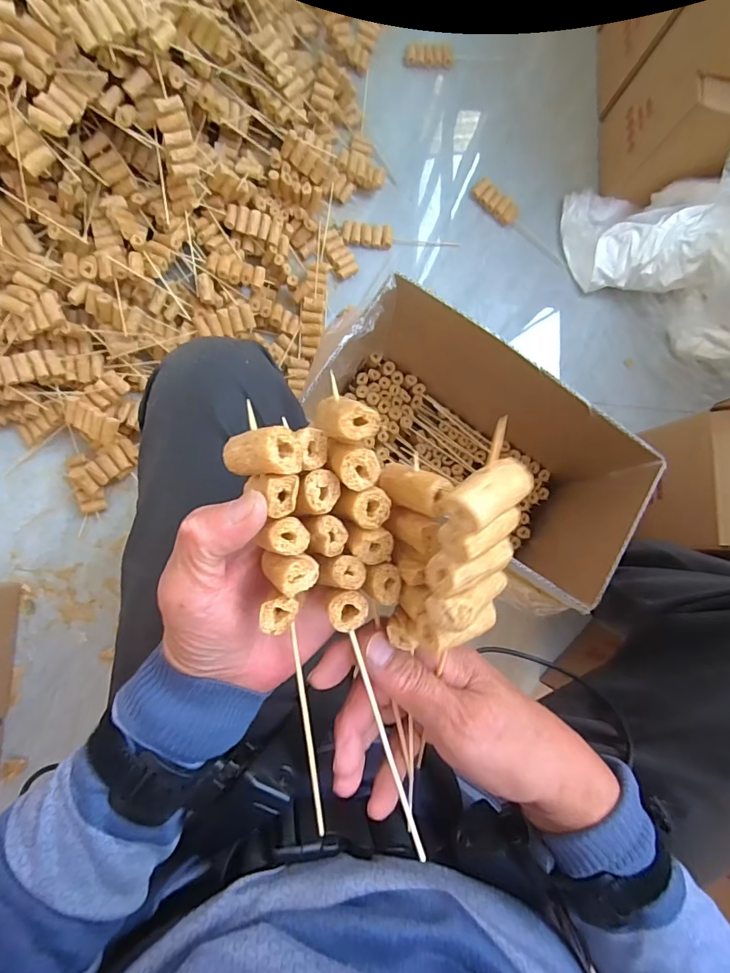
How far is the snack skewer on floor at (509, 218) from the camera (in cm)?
89.7
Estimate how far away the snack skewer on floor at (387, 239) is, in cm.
85.1
